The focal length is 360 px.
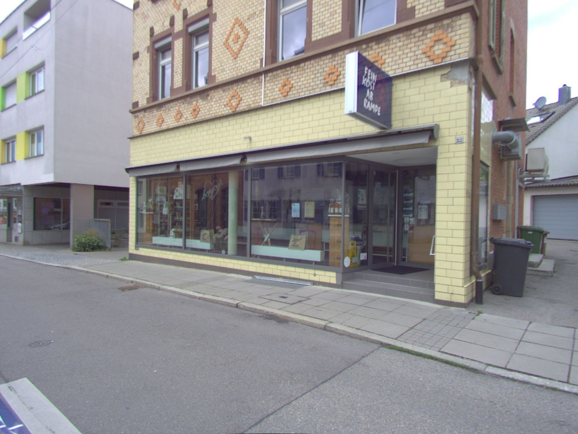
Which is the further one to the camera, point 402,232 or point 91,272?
point 91,272

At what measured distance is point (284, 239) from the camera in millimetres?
11082

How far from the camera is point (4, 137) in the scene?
789 inches

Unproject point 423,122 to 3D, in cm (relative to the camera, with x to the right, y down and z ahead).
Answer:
(228, -155, 621)

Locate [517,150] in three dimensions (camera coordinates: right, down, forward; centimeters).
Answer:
(530, -150, 865)

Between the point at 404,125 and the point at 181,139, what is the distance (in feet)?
20.9

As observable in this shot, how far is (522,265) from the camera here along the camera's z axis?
6741 mm

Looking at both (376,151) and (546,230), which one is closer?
(376,151)

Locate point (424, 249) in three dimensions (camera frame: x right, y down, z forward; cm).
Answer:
(316, 72, 857)

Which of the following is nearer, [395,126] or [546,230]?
[395,126]

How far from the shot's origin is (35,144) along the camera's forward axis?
18.4m

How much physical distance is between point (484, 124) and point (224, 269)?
635 cm

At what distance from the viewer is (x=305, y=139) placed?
25.1 feet

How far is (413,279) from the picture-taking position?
27.9ft

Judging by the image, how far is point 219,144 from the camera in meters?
9.31

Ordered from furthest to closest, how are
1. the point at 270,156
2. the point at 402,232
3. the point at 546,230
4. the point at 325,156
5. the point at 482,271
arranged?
the point at 546,230 > the point at 402,232 > the point at 270,156 > the point at 325,156 > the point at 482,271

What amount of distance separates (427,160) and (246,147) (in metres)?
4.12

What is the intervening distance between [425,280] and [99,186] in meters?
16.9

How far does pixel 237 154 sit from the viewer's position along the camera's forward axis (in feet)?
28.2

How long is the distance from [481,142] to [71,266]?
1117 cm

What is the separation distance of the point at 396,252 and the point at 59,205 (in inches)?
770

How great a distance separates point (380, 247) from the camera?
31.0 feet

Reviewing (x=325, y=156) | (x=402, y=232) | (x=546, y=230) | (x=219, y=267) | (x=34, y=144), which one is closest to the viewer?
(x=325, y=156)
